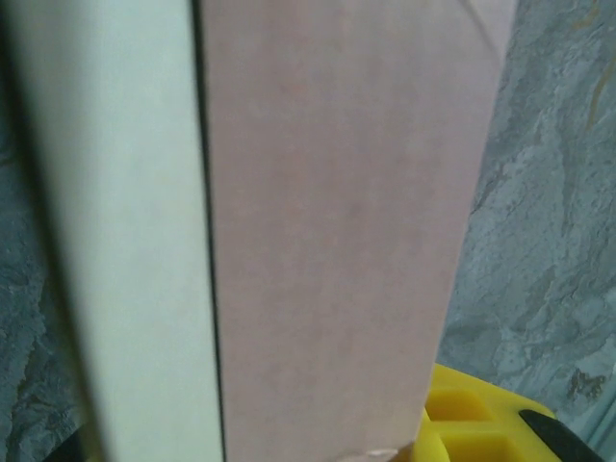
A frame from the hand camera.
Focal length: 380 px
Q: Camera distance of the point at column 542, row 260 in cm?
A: 17.5
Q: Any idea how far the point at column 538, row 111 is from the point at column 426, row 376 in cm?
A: 14.7
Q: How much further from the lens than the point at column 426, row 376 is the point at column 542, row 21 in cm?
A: 9.1
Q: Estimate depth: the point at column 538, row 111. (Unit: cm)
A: 15.7
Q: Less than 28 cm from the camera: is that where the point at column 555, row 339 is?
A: yes
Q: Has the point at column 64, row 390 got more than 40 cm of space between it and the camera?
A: no
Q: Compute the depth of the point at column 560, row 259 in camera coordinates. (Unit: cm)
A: 17.4
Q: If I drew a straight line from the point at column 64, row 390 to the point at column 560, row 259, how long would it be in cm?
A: 28.6
